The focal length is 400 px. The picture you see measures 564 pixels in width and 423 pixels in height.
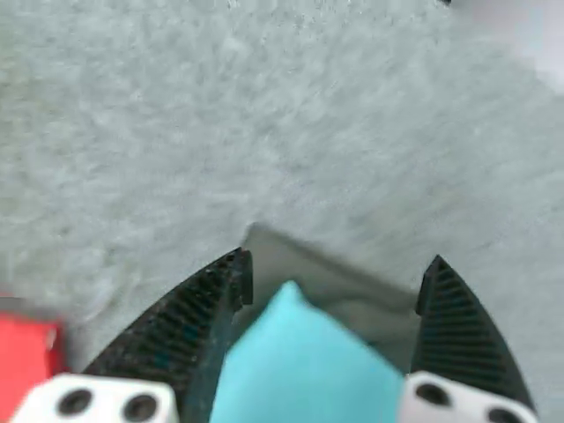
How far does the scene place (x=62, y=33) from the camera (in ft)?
0.76

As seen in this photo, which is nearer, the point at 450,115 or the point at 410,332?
the point at 410,332

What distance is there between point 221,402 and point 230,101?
0.581 ft

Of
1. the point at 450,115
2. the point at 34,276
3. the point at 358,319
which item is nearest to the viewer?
the point at 34,276

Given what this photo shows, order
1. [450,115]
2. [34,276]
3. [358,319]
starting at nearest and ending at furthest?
[34,276]
[358,319]
[450,115]

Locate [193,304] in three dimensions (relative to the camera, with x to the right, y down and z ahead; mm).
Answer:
(-22, 26, 104)

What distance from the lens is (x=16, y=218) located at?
224 millimetres

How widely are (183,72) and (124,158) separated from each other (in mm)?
65

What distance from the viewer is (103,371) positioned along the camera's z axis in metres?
0.08

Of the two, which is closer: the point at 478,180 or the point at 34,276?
the point at 34,276

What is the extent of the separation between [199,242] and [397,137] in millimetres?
158

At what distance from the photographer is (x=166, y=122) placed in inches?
9.72

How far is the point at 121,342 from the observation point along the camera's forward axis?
9.0 centimetres

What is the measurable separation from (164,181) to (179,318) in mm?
160

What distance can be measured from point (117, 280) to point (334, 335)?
0.13 m

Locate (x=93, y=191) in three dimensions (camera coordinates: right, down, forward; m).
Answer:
(-0.108, -0.008, 0.235)

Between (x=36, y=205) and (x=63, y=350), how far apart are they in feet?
0.28

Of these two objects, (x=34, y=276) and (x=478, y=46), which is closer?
(x=34, y=276)

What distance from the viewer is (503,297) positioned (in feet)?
1.02

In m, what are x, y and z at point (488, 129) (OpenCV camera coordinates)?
(0.163, -0.060, 0.311)

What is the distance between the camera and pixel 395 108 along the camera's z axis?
289mm

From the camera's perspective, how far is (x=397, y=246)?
289 mm

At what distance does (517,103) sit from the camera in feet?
1.05
